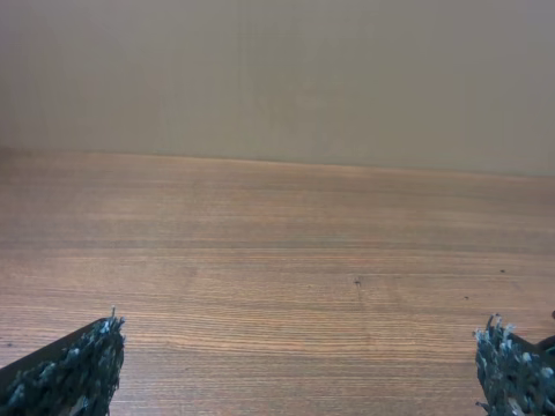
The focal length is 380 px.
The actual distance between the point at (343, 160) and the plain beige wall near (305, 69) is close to 6.3 inches.
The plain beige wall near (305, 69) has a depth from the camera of 21.9 inches.
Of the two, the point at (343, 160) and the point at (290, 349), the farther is the point at (343, 160).
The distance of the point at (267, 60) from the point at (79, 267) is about 14.6 inches.
